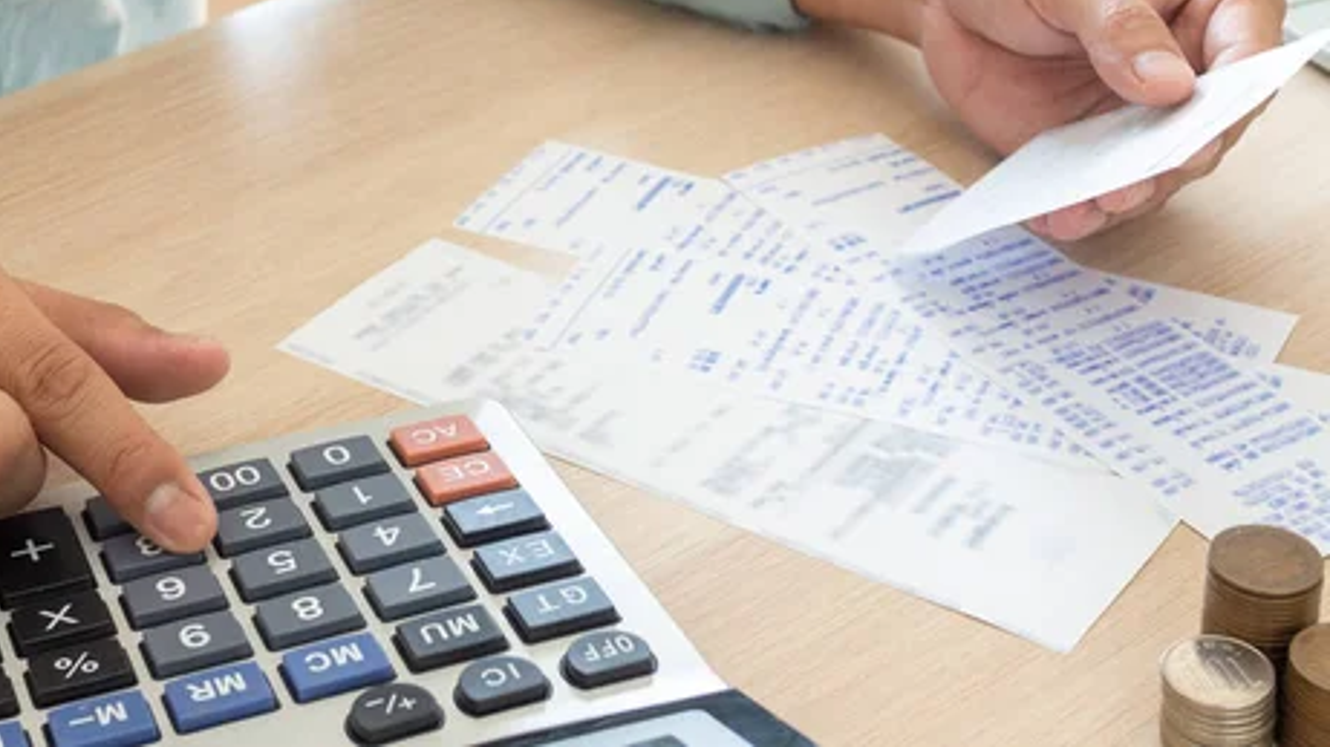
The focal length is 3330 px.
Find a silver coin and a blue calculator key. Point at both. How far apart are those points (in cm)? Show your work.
Silver coin: pixel (1218, 676), depth ≈ 59.5 cm
Blue calculator key: pixel (336, 667), depth ≈ 60.6 cm
Gap in the image plane ≈ 15.8 cm
Depth gap = 60.6 - 59.5 = 1.1 cm
Total distance = sqrt(gap in the image plane^2 + depth gap^2) = sqrt(15.8^2 + 1.1^2) = 15.8 cm
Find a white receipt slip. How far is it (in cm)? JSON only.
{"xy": [757, 451], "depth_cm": 69.1}
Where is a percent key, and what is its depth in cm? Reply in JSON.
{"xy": [76, 673], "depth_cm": 60.6}
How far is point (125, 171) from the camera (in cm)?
81.1
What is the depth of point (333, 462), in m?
0.66
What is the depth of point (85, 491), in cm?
66.3
